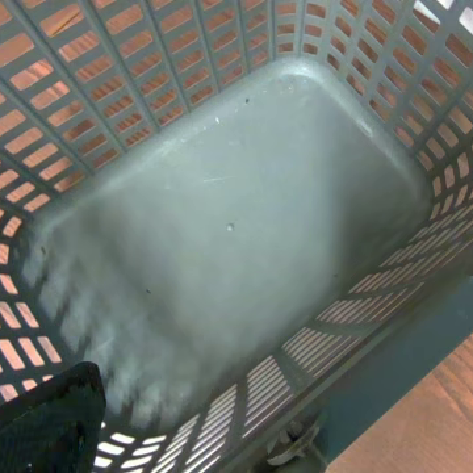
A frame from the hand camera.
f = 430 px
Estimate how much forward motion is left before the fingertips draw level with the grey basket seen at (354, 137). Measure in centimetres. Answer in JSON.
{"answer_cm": 35.5}

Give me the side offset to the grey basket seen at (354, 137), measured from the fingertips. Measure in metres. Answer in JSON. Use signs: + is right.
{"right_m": 0.063}

